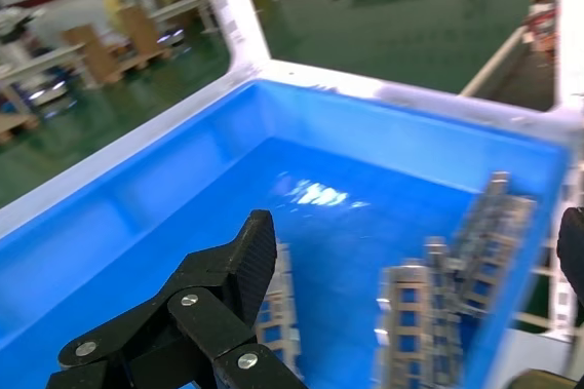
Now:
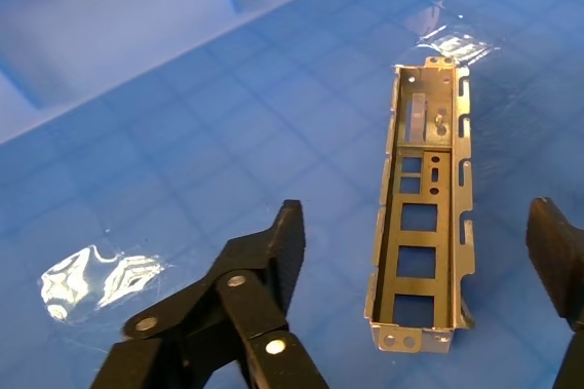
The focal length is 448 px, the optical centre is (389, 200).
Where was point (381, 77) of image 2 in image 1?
hidden
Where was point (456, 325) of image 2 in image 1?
hidden
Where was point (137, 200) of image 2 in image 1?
hidden
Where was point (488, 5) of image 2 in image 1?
[296, 193]
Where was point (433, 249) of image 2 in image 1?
[281, 349]
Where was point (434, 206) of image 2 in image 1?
[278, 326]
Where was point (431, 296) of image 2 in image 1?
hidden
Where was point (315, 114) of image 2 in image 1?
hidden
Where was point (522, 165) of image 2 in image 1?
[326, 288]
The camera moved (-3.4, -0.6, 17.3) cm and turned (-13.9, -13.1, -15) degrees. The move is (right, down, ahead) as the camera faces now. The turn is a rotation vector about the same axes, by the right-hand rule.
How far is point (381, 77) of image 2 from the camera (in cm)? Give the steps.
Match in image 1: hidden, so can't triangulate
Estimated depth ~ 24.5 cm
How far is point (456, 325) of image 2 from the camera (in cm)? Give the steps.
Match in image 1: hidden, so can't triangulate
Estimated depth ~ 14.7 cm
